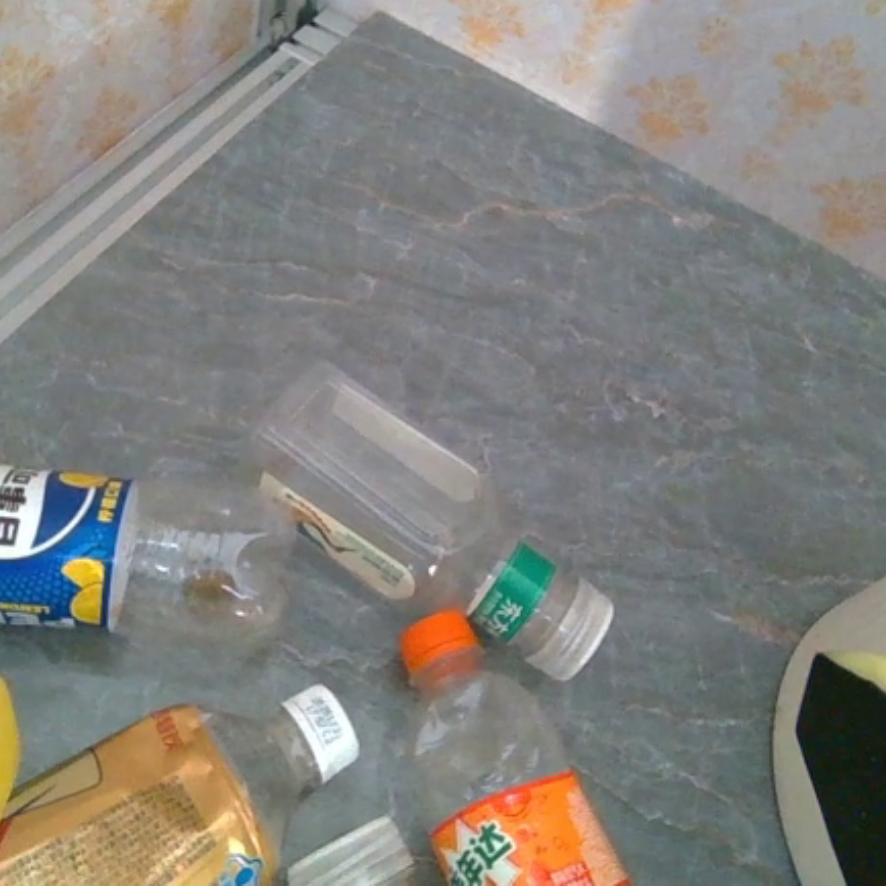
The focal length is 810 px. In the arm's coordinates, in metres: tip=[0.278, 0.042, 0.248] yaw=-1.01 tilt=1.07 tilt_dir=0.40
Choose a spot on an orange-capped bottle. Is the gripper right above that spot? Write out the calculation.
Orange-capped bottle: pixel (511, 819)
Spot straight below the gripper: (246, 842)
Error right in the picture ≈ 0.088 m
Error up in the picture ≈ 0.010 m
Picture right, in the arm's axes = (cos(yaw), sin(yaw)) = (cos(-1.01), sin(-1.01)) = (0.532, -0.847)
Picture up, in the arm's axes = (-sin(yaw), cos(yaw)) = (0.847, 0.532)
Move = error right × picture right + error up × picture up = 0.088 × (0.532, -0.847) + 0.010 × (0.847, 0.532) = (0.055, -0.069) m
New position = tip + move = (0.278, 0.042) + (0.055, -0.069) = (0.333, -0.027) m
Distance to move = √(0.055² + (-0.069)²) = 0.088 m
Lined up (within 0.02 m)? 0.088 ≥ 0.02, so no
